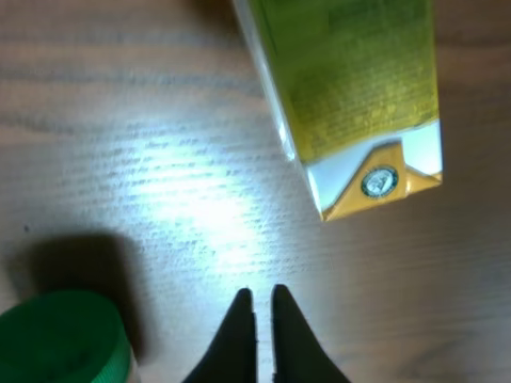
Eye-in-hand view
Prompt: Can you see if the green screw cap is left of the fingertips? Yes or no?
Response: yes

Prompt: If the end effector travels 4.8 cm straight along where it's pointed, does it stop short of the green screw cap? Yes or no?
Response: no

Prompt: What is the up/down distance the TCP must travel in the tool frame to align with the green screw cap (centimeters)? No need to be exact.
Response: down by 5

